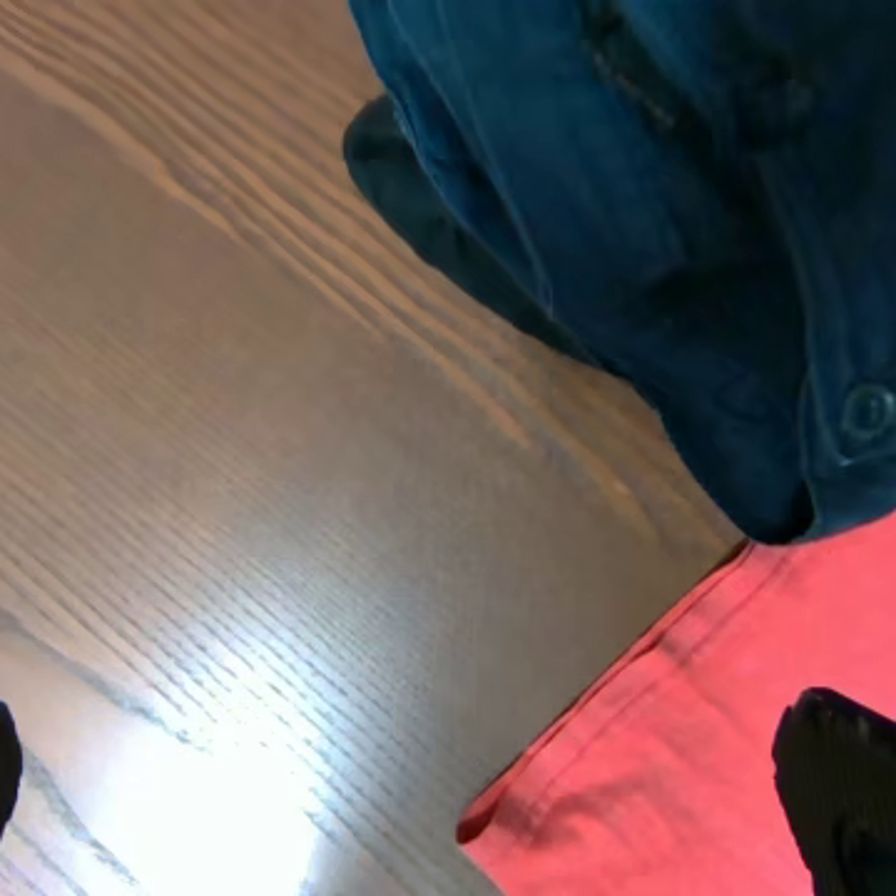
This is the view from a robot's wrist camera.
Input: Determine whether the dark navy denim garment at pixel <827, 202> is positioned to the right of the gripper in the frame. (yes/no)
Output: yes
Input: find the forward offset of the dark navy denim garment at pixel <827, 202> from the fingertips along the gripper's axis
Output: 6.2 in
